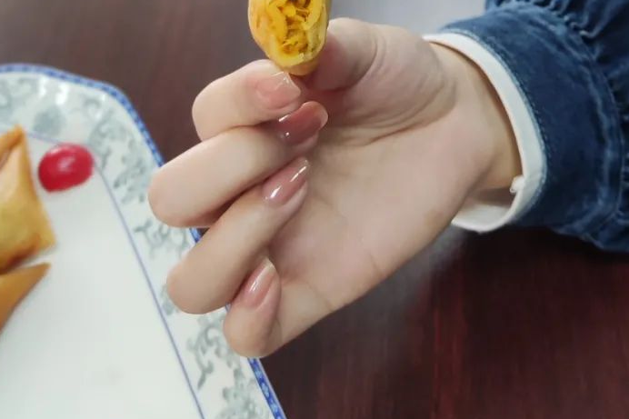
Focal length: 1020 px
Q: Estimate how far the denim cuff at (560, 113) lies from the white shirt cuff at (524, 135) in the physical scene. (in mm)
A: 18 mm
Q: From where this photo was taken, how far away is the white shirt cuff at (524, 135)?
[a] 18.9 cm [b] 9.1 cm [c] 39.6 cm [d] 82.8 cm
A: c
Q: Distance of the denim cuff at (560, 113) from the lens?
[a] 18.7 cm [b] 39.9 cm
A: b
